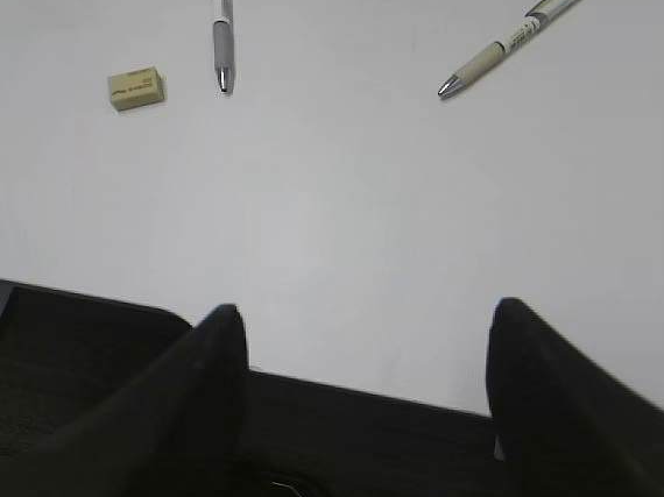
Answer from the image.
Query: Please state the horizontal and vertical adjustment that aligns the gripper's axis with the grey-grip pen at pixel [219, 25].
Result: 9.7cm to the left, then 3.6cm up
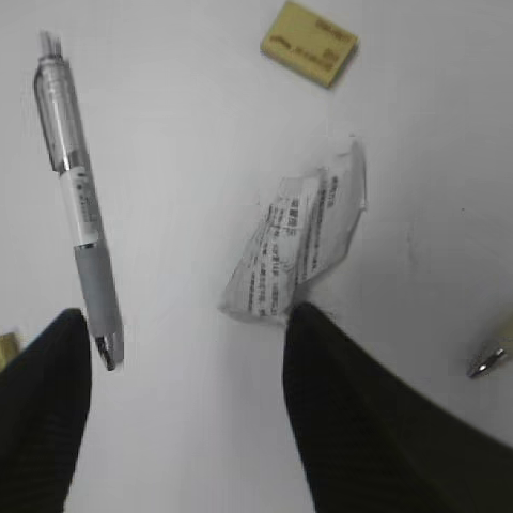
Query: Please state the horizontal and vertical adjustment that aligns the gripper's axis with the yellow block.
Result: 5.0cm to the right, then 5.7cm up
